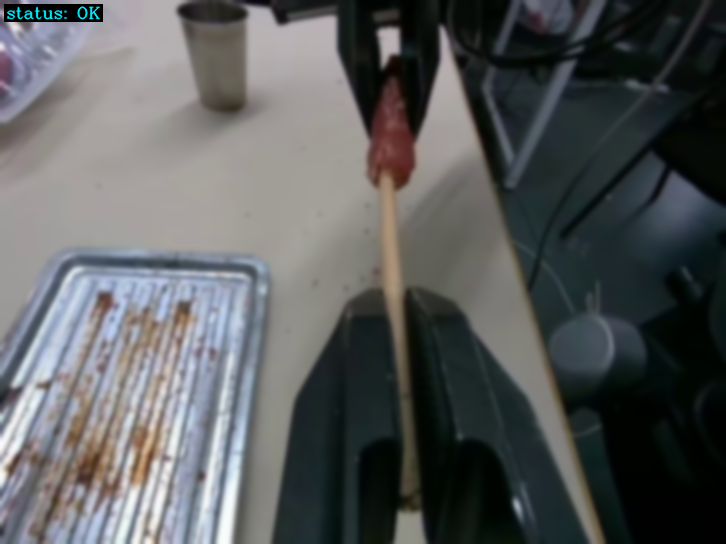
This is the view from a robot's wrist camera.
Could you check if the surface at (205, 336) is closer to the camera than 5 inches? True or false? False.
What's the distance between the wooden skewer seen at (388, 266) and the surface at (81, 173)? Close to 13.0 inches.
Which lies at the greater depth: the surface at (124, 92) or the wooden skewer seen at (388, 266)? The surface at (124, 92) is the more distant one.
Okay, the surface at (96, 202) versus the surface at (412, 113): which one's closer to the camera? The surface at (412, 113) is the nearer one.
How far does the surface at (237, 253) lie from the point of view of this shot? It's 11.3 inches away.
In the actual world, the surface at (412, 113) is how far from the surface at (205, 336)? Approximately 6.5 inches.
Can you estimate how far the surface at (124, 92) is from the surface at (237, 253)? Roughly 10.0 inches in a straight line.
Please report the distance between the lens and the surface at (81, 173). The camera is 13.4 inches from the surface at (81, 173).
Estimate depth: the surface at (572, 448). The depth is 9.2 inches.
